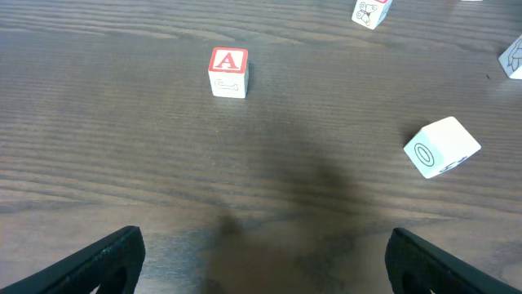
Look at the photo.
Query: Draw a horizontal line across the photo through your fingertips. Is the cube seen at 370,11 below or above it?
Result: above
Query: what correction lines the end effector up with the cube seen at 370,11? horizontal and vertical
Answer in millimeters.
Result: 115 to the right, then 79 up
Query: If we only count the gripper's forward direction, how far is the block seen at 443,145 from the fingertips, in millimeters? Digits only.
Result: 94
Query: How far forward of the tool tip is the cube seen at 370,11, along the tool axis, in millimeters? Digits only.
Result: 245
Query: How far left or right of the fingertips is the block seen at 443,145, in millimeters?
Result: 126 to the right
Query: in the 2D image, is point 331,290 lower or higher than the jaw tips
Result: lower
